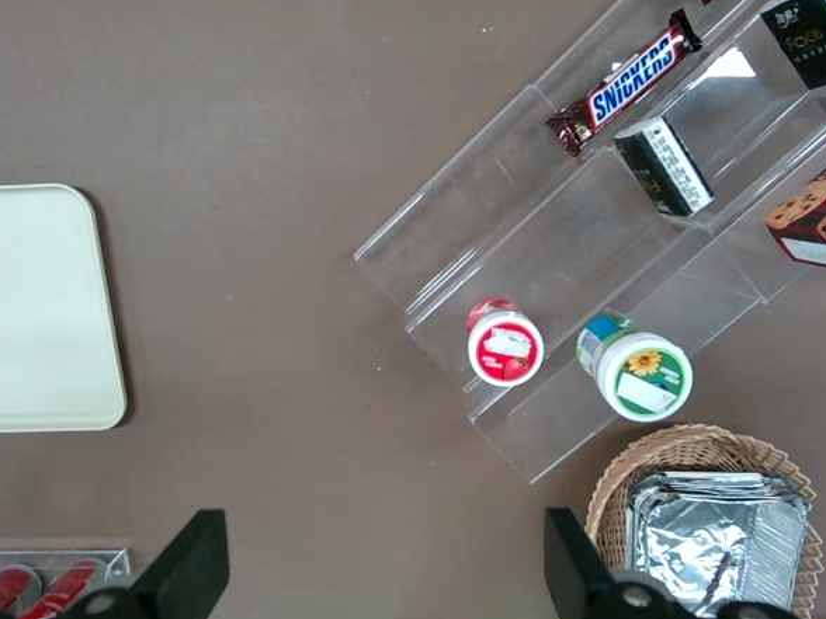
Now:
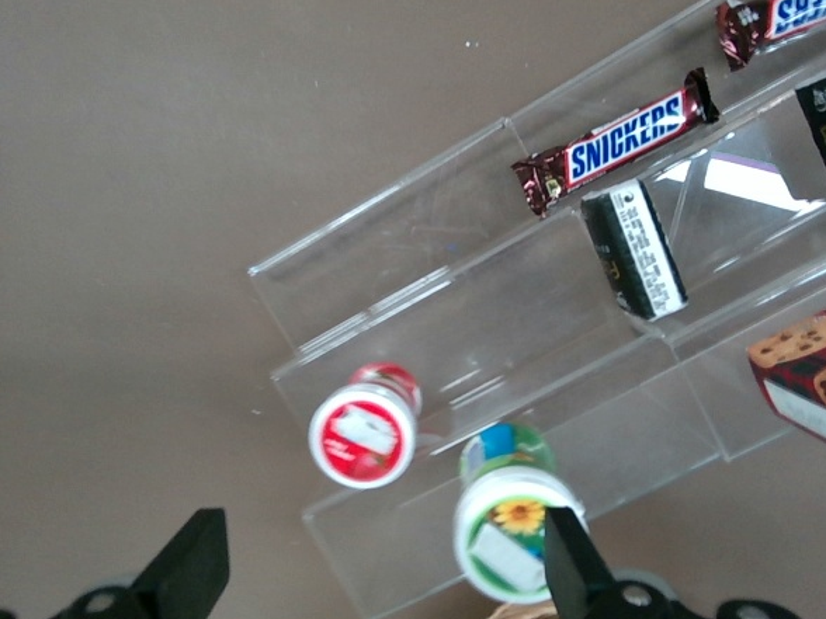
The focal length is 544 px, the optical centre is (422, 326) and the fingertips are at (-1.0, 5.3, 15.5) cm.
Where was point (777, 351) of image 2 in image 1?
[787, 215]
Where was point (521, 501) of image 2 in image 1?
[643, 353]
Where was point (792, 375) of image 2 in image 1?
[802, 228]
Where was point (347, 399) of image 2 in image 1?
[490, 324]
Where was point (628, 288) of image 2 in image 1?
[668, 197]
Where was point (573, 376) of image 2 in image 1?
[644, 269]
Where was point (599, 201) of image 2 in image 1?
[634, 138]
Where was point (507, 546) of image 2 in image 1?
[640, 384]
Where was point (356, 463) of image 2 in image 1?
[506, 369]
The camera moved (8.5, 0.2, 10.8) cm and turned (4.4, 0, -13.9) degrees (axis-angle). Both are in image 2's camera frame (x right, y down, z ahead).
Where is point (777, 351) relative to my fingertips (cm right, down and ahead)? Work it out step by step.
In image 1: (787, 215)
Lens distortion: small, but the shift is too small to rely on once the turn is undone
Estimated depth ~ 26.5 cm
Right of the camera ~ 17.5 cm
Down from the camera ~ 1.2 cm
Offset = (right, down, depth) - fingertips = (17.5, 1.2, 26.5) - (-1.0, 5.3, 15.5) = (18.5, -4.1, 11.0) cm
Would closing now pinch that exact spot? no
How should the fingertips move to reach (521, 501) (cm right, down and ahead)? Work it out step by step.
In image 1: (643, 353)
Lens distortion: small
Without the rotation = (643, 353) rotated by (-4.4, 0, 13.9) degrees = (627, 448)
Parallax in x = 627 - 521 = 106 px
Pixels from centre = 627 - 422 = 205 px
Depth = (focal length * move right - pixels from centre * move ahead) / parallax = (544 * 8.5 - 205 * 10.8) / 106 = (4624 - 2214) / 106 = 2410 / 106 = 22.7 cm
Right of the camera = (x - centre x) * depth / focal length = (521 - 422) * 22.7 / 544 = 4.1 cm
Down from the camera = (y - centre y) * depth / focal length = (501 - 326) * 22.7 / 544 = 7.3 cm
Offset = (right, down, depth) - fingertips = (4.1, 7.3, 22.7) - (-1.0, 5.3, 15.5) = (5.1, 2.0, 7.2) cm
Would closing now pinch that exact spot? no
